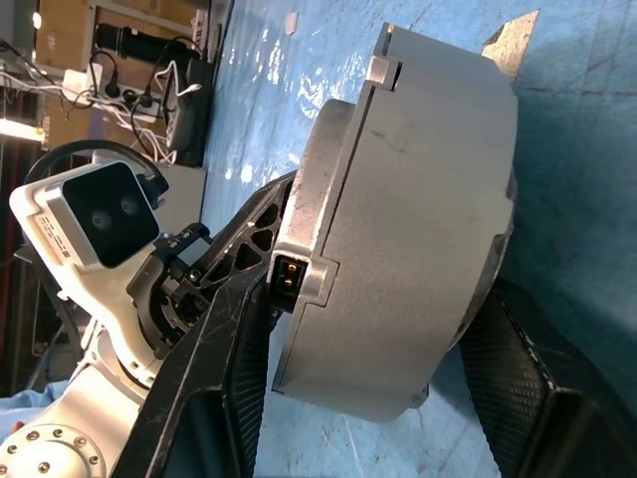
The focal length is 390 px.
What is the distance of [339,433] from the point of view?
15.4cm

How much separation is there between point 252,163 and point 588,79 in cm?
28.4

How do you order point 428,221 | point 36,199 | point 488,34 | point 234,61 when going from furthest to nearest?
point 234,61
point 36,199
point 488,34
point 428,221

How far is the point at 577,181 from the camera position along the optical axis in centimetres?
8.1

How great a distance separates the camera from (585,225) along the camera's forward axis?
0.079 meters

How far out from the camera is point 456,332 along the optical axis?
0.073 metres

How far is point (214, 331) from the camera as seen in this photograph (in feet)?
0.234

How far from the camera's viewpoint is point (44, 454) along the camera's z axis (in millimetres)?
195

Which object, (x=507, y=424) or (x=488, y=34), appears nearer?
(x=507, y=424)

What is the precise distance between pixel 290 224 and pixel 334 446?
0.378 ft

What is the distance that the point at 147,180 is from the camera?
19.9 centimetres

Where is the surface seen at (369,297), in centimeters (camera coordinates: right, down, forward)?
(1.0, 1.0, 7.0)

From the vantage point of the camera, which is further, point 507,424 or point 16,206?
point 16,206

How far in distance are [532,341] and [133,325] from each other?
0.523 ft

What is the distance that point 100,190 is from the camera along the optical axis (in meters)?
0.169

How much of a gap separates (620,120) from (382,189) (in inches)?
1.99

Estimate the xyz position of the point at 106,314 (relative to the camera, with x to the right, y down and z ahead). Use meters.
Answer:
(-0.089, 0.032, 0.167)

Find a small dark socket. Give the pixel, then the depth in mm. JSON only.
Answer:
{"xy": [285, 277], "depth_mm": 84}
